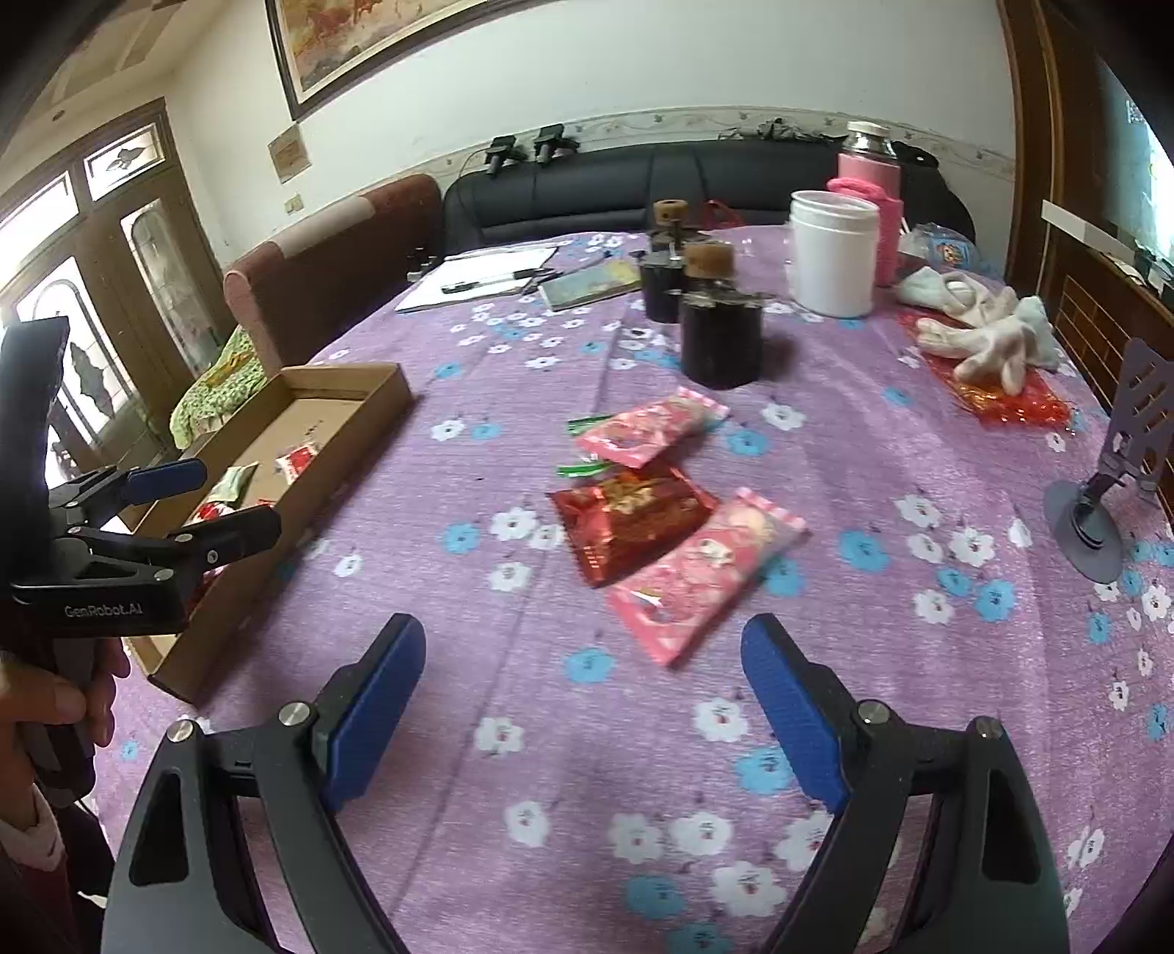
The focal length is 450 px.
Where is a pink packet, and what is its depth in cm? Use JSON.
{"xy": [706, 574], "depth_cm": 18.1}
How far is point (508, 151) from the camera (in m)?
1.299
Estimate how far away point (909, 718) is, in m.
0.129
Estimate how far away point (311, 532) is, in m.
0.268
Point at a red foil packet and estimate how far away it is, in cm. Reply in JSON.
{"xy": [629, 515], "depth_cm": 21.0}
